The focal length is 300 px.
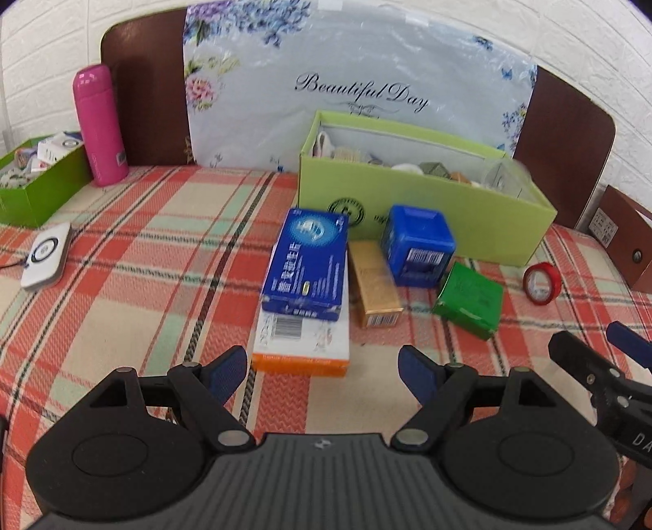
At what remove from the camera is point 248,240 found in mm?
299

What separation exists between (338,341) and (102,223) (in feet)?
1.031

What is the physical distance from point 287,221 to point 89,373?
21.7cm

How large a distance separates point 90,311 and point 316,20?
0.406 m

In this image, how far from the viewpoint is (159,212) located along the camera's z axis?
32.2 cm

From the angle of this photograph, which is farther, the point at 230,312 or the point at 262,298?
the point at 230,312

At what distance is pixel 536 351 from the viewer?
0.778 feet

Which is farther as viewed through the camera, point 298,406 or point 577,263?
point 577,263

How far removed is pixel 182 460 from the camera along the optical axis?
49 millimetres

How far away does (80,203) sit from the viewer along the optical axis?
33.0 centimetres

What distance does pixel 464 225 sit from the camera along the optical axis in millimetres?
283

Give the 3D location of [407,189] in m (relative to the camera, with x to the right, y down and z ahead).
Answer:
(0.079, -0.079, 0.263)

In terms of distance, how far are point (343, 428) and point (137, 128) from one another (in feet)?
1.633

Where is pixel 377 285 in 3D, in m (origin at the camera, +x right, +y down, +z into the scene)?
(0.045, 0.008, 0.245)

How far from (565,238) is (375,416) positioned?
0.445m

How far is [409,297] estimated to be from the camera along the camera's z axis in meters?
0.268

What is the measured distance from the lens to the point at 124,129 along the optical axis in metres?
0.379

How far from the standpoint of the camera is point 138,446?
5.0 centimetres

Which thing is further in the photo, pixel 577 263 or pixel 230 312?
pixel 577 263

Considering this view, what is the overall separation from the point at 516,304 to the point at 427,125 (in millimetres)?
258

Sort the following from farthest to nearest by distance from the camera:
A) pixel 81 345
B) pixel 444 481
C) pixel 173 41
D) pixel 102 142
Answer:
pixel 102 142 → pixel 173 41 → pixel 81 345 → pixel 444 481

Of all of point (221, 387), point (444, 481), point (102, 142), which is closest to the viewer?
point (444, 481)

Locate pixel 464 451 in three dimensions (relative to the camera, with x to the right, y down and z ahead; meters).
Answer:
(0.030, 0.037, 0.051)
